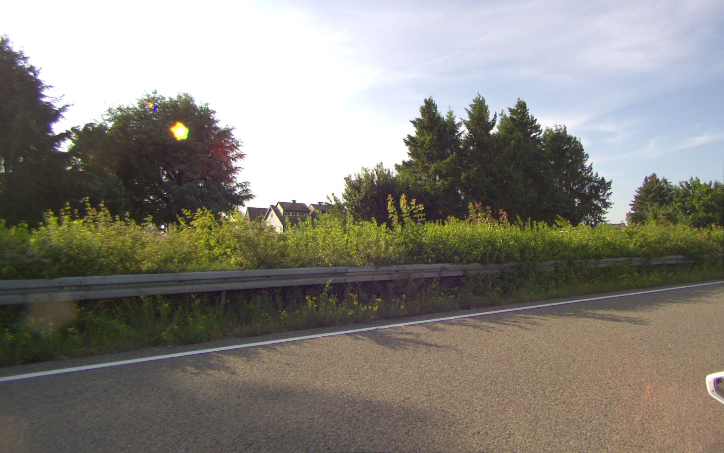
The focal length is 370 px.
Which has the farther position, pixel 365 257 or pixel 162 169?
pixel 162 169

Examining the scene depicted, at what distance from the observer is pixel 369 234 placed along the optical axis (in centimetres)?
786

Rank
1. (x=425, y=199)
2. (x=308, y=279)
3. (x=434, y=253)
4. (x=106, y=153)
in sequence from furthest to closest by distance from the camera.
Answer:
(x=425, y=199)
(x=106, y=153)
(x=434, y=253)
(x=308, y=279)

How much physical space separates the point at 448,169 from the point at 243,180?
17230 millimetres

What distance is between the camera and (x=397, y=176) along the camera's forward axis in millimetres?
31223

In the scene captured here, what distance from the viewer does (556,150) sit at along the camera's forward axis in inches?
1811

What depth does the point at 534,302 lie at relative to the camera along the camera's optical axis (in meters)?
7.83

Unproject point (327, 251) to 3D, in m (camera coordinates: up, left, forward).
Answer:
(-0.41, 0.73, 7.15)

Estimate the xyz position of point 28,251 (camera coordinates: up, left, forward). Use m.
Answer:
(-0.27, 4.19, 4.63)

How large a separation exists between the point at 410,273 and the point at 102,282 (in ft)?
17.0

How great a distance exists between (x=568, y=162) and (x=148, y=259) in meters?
48.3

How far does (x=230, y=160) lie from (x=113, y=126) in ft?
26.0

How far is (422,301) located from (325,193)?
91.8 feet

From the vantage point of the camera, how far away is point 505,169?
1408 inches

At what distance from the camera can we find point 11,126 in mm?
18010

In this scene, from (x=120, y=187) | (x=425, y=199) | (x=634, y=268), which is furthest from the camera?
(x=425, y=199)

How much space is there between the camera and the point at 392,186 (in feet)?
98.7

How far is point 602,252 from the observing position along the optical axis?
11204 mm

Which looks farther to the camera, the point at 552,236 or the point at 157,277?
the point at 552,236

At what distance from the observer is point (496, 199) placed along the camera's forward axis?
3519cm

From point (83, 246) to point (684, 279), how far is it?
53.2 ft

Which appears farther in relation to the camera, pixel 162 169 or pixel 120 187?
pixel 162 169

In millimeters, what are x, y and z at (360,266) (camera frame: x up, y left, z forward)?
(-695, 82, 7168)
